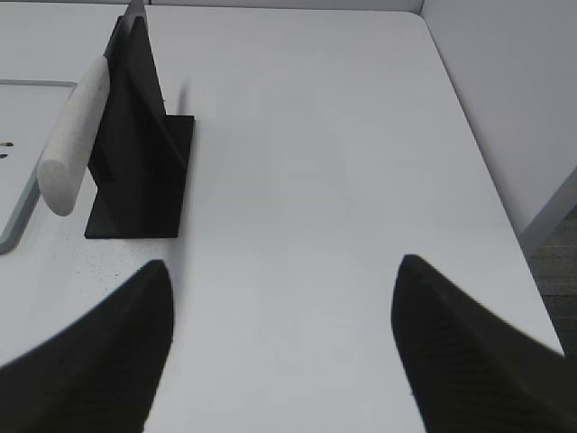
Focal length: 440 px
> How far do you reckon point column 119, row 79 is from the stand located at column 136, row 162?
70 mm.
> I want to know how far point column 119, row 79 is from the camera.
331 mm.
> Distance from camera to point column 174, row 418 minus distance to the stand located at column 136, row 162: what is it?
-66 mm.
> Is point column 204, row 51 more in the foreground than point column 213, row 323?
No.
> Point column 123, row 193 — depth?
346 mm.
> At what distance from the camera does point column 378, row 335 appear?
346 mm.
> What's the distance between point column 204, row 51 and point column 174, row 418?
427 mm.
